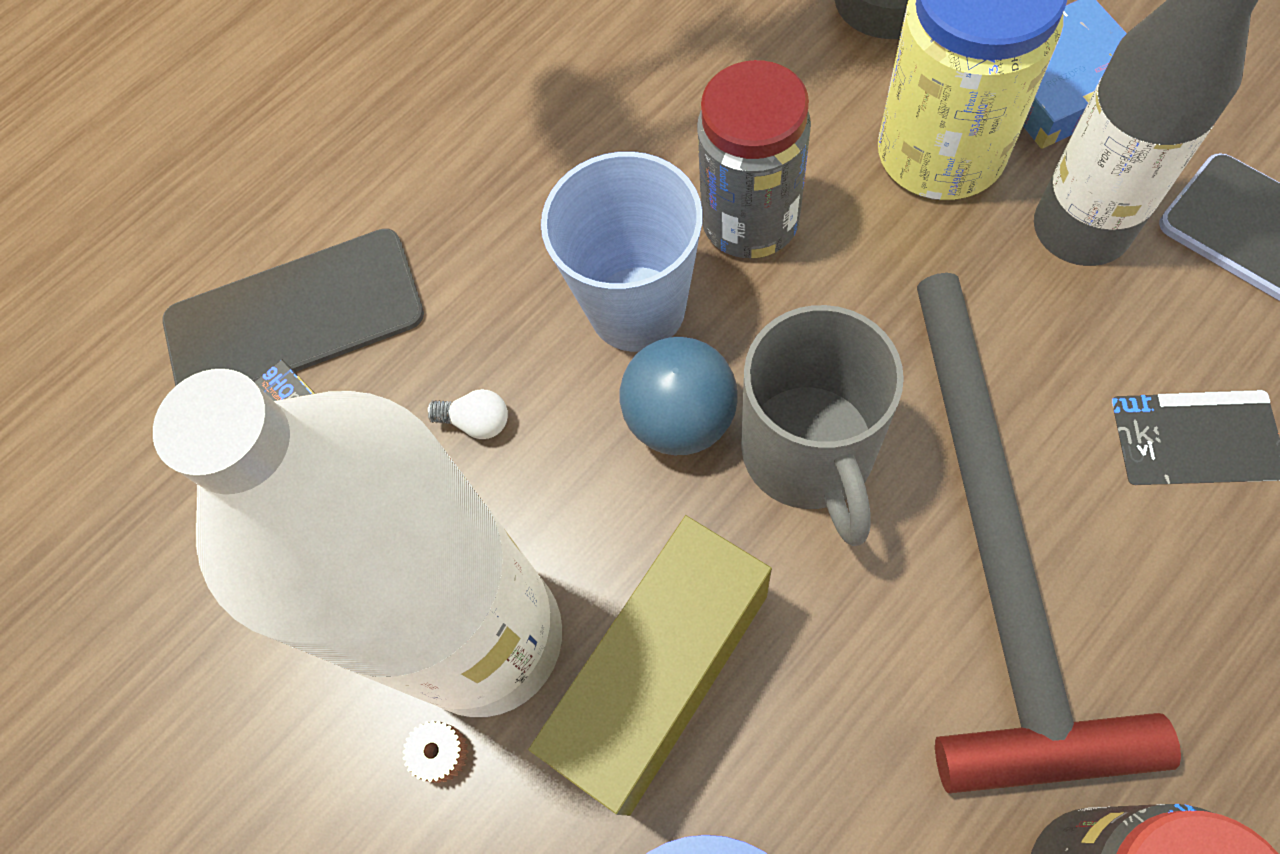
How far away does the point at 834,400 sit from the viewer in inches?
22.54

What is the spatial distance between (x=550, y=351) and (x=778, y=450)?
18.2cm

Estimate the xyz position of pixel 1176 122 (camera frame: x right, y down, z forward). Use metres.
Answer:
(0.261, -0.148, 0.475)

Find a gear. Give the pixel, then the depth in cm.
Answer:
(425, 749), 50.6 cm

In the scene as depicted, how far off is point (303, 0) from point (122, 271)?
9.85 inches

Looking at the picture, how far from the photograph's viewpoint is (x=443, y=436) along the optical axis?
0.59 meters

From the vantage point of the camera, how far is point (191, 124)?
69.9cm

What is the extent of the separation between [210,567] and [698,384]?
0.28 meters

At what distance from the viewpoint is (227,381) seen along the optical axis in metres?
0.26

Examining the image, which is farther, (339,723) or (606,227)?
(606,227)

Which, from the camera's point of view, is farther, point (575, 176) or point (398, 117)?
point (398, 117)

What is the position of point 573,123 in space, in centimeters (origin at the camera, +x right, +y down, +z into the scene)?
(-4.6, -20.9, 67.0)

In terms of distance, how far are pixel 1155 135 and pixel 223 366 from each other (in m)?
0.54

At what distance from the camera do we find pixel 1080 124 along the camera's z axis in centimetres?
53.1

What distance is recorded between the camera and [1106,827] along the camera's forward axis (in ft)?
1.31

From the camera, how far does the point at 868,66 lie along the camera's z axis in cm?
66.8

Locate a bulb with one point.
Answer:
(472, 413)

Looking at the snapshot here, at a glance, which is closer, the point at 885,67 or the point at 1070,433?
the point at 1070,433

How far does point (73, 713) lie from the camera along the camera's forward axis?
0.54 meters
